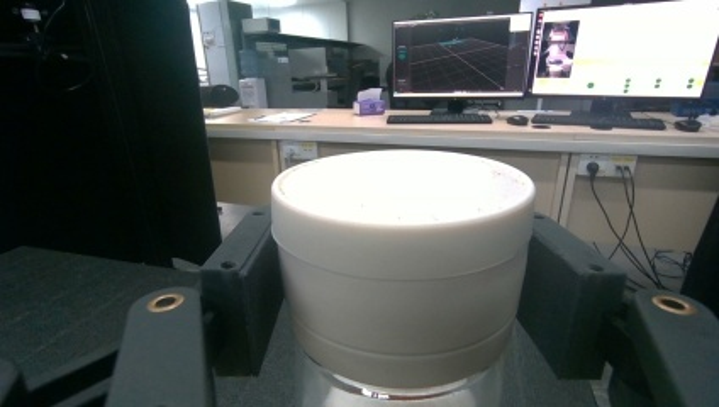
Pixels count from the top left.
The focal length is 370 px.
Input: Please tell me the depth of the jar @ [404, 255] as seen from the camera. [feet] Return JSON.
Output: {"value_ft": 0.2}
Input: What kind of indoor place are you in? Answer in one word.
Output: Office
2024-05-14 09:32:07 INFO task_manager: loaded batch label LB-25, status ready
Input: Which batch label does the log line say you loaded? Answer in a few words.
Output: Batch label LB-25
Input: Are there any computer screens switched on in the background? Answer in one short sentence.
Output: Yes, there are screens switched on in the background.
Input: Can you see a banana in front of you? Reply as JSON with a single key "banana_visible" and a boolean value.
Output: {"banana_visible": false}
